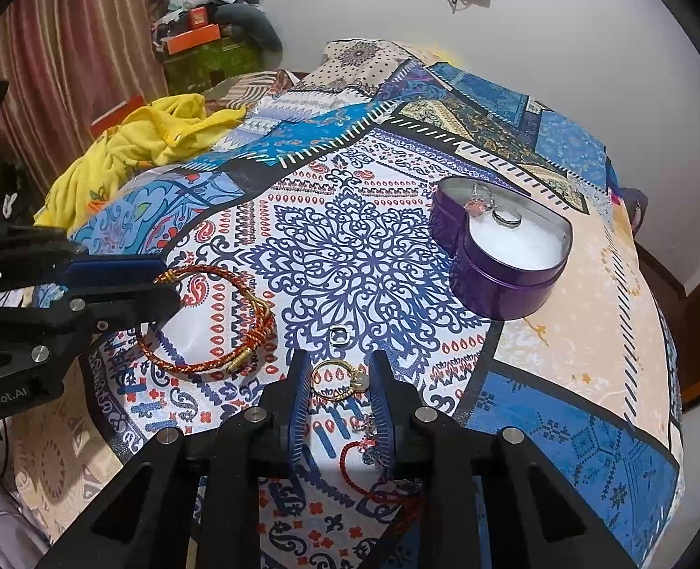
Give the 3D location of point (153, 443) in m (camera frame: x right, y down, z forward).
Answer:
(-0.051, 0.042, 0.054)

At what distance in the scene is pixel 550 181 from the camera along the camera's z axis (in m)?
0.240

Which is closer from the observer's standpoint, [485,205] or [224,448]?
[224,448]

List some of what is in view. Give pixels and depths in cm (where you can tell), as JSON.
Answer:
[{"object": "tin", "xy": [502, 280], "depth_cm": 12.6}, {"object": "ring", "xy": [339, 377]}]

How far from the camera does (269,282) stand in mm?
138

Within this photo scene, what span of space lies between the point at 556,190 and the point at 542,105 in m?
0.556

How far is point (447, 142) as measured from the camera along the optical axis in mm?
257

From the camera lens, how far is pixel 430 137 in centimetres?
26.1

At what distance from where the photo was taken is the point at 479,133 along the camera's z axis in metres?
0.267

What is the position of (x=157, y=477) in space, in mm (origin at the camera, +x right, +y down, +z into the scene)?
(-44, 45, 44)

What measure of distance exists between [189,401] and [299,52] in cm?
179.6

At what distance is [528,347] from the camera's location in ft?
0.414

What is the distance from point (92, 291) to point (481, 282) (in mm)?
173

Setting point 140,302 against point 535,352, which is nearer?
point 140,302

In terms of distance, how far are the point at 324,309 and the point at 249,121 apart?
0.499 metres

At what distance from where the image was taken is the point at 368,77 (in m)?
0.447

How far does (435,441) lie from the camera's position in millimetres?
65

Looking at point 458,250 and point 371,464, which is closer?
point 371,464
